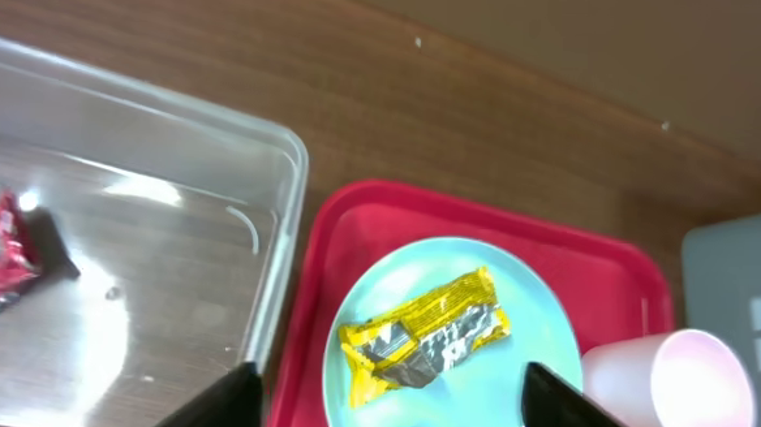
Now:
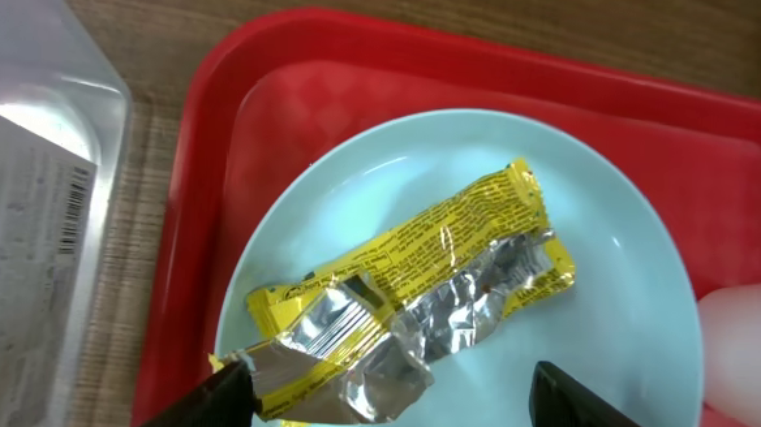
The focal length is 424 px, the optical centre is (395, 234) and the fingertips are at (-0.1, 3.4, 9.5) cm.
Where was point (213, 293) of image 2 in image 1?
[316, 324]
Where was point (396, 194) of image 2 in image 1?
[416, 280]
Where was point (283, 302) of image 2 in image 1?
[356, 334]
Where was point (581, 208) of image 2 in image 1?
[516, 294]
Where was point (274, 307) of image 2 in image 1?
[350, 336]
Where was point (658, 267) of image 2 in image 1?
[557, 328]
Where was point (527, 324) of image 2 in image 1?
[484, 356]
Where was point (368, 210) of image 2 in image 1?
[400, 287]
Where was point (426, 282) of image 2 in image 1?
[433, 327]
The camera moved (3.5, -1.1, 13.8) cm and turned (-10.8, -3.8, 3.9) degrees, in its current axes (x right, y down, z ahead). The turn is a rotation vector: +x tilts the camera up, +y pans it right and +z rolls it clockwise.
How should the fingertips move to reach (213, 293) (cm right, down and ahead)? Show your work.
Match in image 1: (316, 324)
Lens distortion: small
Without the rotation = (316, 324) rotated by (10.8, 3.8, -3.9) degrees = (350, 246)
Parallax in x = 350 - 213 = 137 px
Pixels from centre = 350 - 395 = -45 px
Depth = (focal length * move right - pixels from centre * move ahead) / parallax = (424 * 3.5 - (-45) * 13.8) / 137 = (1484 - (-621)) / 137 = 2105 / 137 = 15.4 cm
Right of the camera = (x - centre x) * depth / focal length = (213 - 395) * 15.4 / 424 = -6.6 cm
Down from the camera = (y - centre y) * depth / focal length = (293 - 234) * 15.4 / 424 = 2.1 cm
Offset = (right, down, depth) - fingertips = (-6.6, 2.1, 15.4) - (-0.1, 3.4, 9.5) = (-6.5, -1.3, 5.9) cm
Between the fingers? no
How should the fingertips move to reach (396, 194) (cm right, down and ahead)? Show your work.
Match in image 1: (416, 280)
Lens distortion: small
Without the rotation = (416, 280) rotated by (10.8, 3.8, -3.9) degrees = (445, 197)
Parallax in x = 445 - 396 = 49 px
Pixels from centre = 445 - 395 = 50 px
Depth = (focal length * move right - pixels from centre * move ahead) / parallax = (424 * 3.5 - 50 * 13.8) / 49 = (1484 - 690) / 49 = 794 / 49 = 16.2 cm
Right of the camera = (x - centre x) * depth / focal length = (396 - 395) * 16.2 / 424 = 0.0 cm
Down from the camera = (y - centre y) * depth / focal length = (194 - 234) * 16.2 / 424 = -1.5 cm
Offset = (right, down, depth) - fingertips = (0.0, -1.5, 16.2) - (-0.1, 3.4, 9.5) = (0.1, -4.9, 6.7) cm
Between the fingers? no
